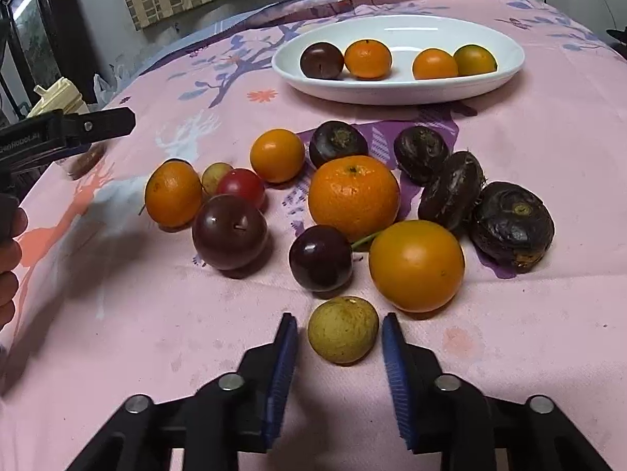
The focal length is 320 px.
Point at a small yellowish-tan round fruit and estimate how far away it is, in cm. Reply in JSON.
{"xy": [342, 330], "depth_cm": 11.1}
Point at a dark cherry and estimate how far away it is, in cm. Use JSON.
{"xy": [321, 258], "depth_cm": 12.9}
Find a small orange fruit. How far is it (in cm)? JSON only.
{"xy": [434, 64], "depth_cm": 21.2}
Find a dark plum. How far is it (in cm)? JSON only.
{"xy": [230, 232], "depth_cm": 14.3}
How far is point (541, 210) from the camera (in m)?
0.129
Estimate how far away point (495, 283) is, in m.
0.130
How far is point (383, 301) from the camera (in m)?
0.137
